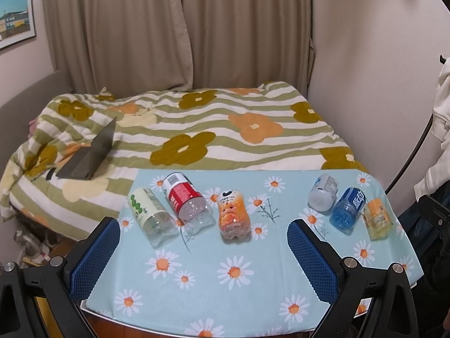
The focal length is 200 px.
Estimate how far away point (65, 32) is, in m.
1.068
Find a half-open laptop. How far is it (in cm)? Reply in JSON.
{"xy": [90, 158], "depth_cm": 72.9}
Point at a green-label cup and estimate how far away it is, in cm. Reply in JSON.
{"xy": [150, 215], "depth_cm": 34.8}
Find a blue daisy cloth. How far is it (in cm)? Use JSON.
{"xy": [238, 288], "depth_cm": 28.8}
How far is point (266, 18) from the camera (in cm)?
118.2
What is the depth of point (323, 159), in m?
0.648
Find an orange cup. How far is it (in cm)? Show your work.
Position in the image: (233, 215)
Edge pixels: (219, 217), (247, 212)
Apparent size = √((247 − 219)² + (217 − 212)²) = 28 px
Real size ≈ 5.2 cm
Depth = focal length × real size / apparent size = 200 × 5.2 / 28 = 37.1 cm
